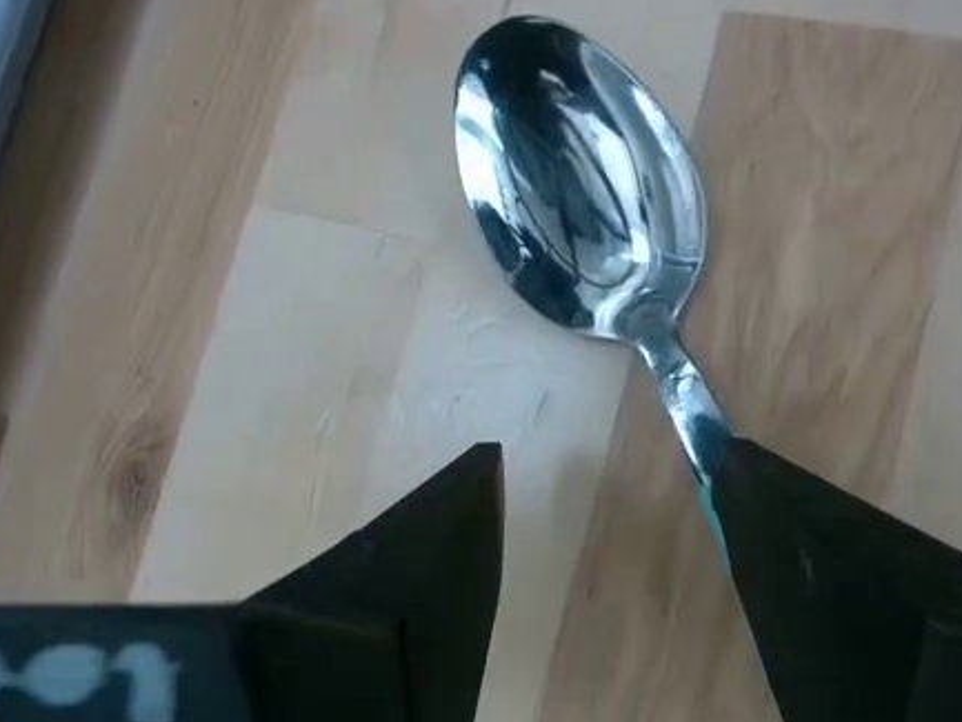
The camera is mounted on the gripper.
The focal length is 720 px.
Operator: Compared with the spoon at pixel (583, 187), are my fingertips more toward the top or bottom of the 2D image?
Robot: bottom
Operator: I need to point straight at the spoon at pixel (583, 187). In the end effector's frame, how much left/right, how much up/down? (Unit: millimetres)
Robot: 5 millimeters to the left; 39 millimeters up
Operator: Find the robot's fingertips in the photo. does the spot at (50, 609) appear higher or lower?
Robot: lower
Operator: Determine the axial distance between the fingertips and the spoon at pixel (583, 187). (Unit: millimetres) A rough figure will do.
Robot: 30 millimeters
